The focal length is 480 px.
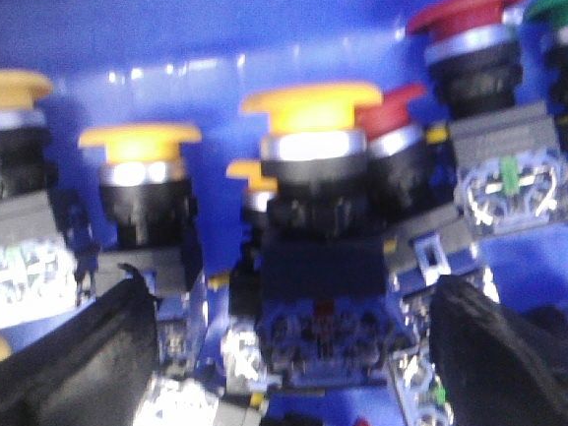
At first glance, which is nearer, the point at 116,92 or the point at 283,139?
the point at 283,139

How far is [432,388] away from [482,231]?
0.052 metres

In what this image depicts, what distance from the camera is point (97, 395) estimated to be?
83 millimetres

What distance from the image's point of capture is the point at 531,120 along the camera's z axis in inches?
6.04

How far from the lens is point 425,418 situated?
15.6 cm

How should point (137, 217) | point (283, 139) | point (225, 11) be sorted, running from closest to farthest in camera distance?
point (283, 139)
point (137, 217)
point (225, 11)

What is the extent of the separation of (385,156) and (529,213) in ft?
0.170

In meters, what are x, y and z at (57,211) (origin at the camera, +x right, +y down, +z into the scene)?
(-0.073, -0.001, 0.158)

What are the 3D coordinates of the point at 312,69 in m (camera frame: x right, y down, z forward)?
(0.011, -0.055, 0.182)

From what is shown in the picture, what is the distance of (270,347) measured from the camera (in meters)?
0.129

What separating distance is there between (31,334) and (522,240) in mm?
187

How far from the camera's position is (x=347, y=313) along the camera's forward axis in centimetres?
12.7

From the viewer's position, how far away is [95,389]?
0.082 metres

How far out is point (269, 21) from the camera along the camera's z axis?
18.1 centimetres

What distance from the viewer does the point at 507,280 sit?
183mm

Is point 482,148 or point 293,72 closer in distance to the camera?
point 482,148

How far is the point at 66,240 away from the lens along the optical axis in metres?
0.158

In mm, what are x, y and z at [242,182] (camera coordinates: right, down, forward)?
(-16, -12, 183)

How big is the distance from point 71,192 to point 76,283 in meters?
0.033

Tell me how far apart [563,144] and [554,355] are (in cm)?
10.8

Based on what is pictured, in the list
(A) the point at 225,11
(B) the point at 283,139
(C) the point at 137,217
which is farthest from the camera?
(A) the point at 225,11

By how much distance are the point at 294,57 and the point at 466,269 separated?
9.8 centimetres
